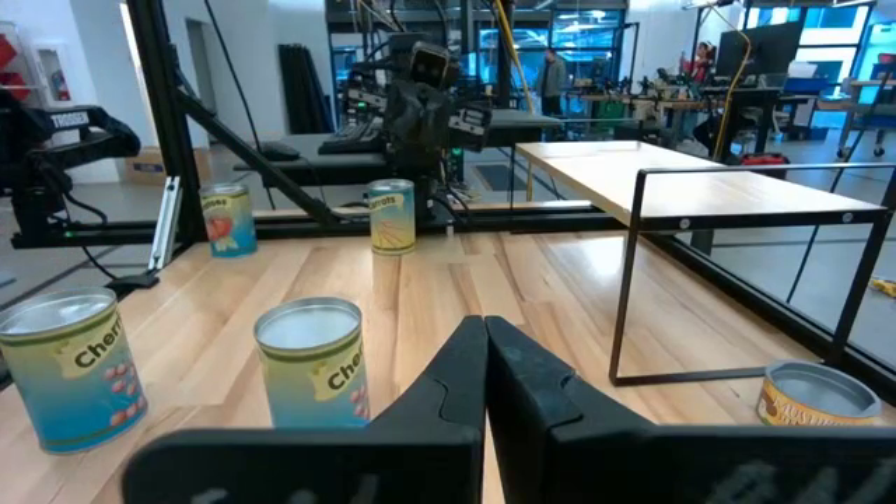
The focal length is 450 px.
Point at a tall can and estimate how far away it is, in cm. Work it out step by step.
Location: (228, 219)
Edges: (222, 183), (236, 256)
Apparent size = sqrt((236 - 222)**2 + (256 - 183)**2) = 74 px
True size ~ 10.6 cm
Depth = focal length * true size / apparent size = 450 * 10.6 / 74 = 64.5 cm
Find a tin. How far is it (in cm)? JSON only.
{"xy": [809, 396], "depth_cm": 32.3}
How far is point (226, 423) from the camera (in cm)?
34.2
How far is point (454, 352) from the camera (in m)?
0.083
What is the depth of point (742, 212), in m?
0.328
